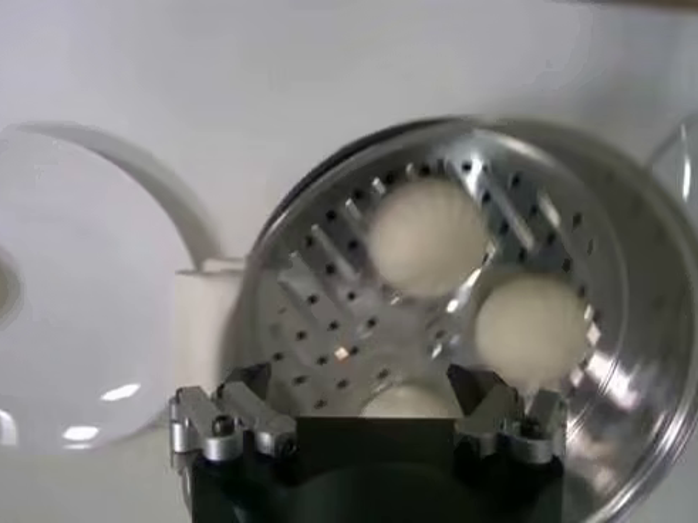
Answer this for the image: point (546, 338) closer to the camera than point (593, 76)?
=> yep
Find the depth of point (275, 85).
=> 42.3 cm
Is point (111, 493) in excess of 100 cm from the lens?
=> nope
